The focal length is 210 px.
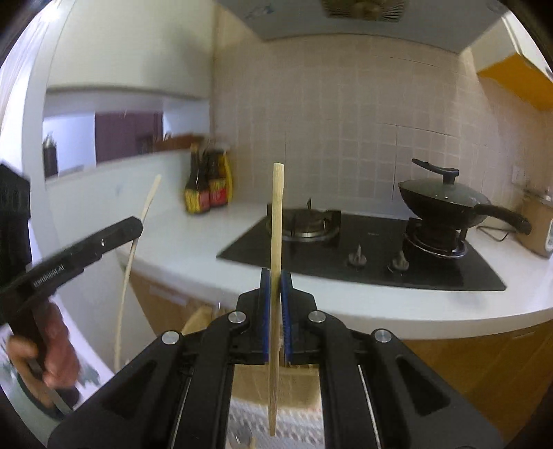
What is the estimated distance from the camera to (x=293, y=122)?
0.79 meters

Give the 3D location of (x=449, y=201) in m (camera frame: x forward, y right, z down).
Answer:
(0.357, 0.389, -0.053)

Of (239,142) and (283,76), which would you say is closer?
(283,76)

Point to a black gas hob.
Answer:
[363,249]

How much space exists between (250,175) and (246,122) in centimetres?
24.3

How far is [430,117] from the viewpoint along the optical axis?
0.58 meters

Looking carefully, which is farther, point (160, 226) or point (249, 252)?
point (160, 226)

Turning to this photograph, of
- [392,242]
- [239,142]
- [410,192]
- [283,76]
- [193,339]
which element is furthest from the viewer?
[239,142]

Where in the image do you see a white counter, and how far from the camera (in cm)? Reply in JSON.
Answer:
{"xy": [380, 297], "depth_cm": 33.0}

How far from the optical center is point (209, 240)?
0.58m

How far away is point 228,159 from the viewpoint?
3.071ft

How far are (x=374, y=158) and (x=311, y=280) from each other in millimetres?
585

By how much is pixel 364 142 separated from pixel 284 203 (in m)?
0.43

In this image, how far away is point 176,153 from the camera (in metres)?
0.73

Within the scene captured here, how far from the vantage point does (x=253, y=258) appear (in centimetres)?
47.4

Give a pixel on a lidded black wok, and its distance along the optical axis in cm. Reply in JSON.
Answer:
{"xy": [446, 200], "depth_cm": 36.1}

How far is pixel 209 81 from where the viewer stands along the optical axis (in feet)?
2.63

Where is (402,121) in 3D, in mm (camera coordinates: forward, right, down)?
(635, 482, -395)

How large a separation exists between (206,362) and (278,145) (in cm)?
87.0

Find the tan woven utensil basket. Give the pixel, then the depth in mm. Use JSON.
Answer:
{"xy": [299, 386], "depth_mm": 203}

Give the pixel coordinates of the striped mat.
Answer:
(257, 417)

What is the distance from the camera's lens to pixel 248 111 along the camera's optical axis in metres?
0.83
